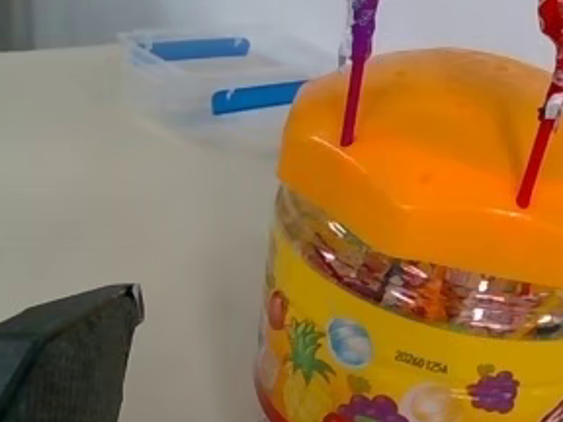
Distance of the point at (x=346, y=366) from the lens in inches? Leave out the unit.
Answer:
10.4
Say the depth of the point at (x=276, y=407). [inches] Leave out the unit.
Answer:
11.8
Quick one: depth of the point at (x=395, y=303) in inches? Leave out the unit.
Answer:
9.6
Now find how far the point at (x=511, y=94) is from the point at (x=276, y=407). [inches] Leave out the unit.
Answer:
5.8
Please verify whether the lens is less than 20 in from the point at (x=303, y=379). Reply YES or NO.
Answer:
YES
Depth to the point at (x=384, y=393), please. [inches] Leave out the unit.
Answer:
10.2
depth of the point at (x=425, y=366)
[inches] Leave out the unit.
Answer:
9.8
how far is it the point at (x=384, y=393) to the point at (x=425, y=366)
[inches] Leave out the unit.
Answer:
0.8
